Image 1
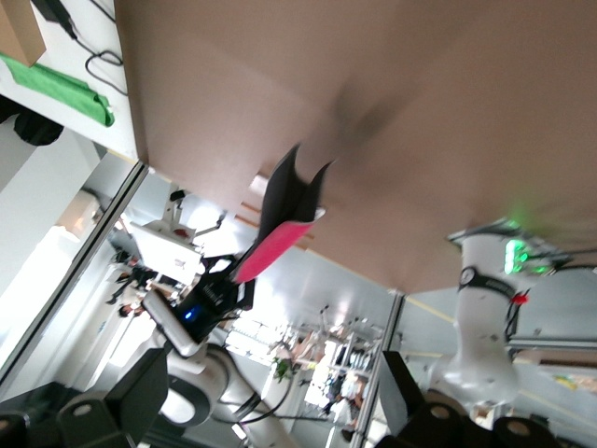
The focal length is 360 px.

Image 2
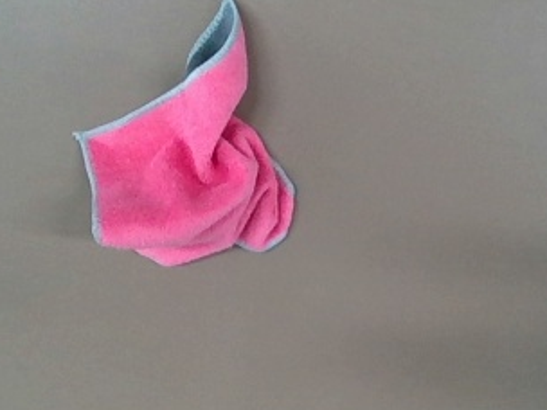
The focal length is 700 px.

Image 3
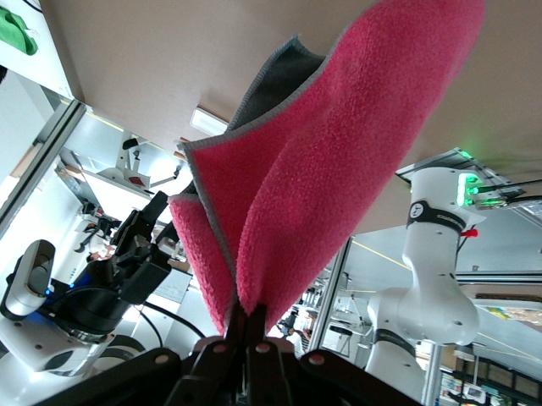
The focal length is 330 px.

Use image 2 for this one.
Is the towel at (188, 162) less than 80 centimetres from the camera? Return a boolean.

true

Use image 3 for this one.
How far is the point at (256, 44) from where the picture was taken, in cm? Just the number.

62.9

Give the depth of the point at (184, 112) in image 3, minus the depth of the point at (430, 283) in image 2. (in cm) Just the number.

39.7

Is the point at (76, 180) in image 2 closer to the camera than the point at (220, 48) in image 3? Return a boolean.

true

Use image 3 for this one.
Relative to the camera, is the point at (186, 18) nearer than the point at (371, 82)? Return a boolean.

false

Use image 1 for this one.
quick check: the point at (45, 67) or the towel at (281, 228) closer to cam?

towel at (281, 228)

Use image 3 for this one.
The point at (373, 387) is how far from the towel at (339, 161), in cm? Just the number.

9.3

